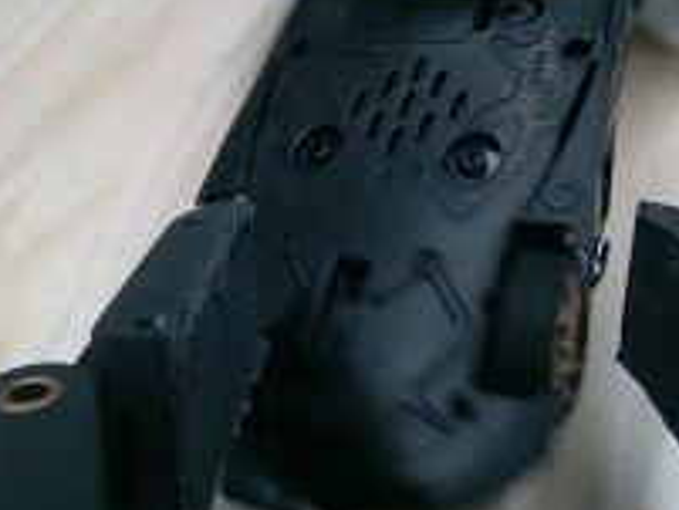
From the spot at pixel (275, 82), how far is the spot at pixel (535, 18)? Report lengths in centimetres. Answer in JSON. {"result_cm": 4.4}
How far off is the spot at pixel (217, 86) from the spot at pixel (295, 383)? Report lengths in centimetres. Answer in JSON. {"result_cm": 10.8}
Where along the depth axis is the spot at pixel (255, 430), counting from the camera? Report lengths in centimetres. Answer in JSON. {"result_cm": 9.3}
